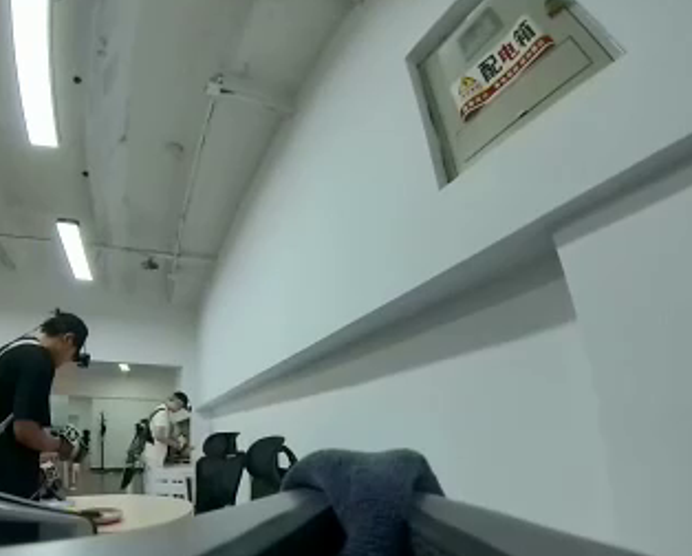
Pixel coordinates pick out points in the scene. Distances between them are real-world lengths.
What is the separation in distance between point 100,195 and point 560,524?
3.761 m

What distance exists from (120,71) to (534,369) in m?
2.718

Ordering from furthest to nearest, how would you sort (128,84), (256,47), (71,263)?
(71,263)
(128,84)
(256,47)

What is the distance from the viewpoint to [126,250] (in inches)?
131.13

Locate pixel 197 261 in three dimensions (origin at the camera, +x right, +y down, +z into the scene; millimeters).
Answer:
(-1633, -207, 3524)

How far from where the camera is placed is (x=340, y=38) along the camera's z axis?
5.063 ft

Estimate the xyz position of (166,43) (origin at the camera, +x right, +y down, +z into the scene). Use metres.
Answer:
(-1.092, -1.466, 1.741)

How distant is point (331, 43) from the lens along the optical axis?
163.6cm

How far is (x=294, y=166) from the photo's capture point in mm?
1753

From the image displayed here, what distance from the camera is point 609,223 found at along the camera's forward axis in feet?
1.514

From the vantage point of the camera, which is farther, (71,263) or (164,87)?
(71,263)

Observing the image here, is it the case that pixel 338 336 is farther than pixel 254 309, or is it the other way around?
pixel 254 309

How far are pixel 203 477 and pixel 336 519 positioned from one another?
233.3cm

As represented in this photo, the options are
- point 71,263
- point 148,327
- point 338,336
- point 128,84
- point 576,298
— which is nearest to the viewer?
point 576,298

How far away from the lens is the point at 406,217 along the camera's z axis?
85.3 cm

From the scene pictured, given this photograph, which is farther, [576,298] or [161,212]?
[161,212]

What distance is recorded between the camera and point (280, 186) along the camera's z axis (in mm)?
1888

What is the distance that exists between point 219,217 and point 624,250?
3.056 metres

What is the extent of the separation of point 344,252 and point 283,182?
3.159 ft

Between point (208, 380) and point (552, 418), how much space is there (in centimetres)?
331.6

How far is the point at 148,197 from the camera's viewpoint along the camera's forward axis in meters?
2.884

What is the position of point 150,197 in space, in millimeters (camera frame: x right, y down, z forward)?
(-1812, -786, 2885)

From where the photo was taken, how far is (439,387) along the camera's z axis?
85.5 centimetres
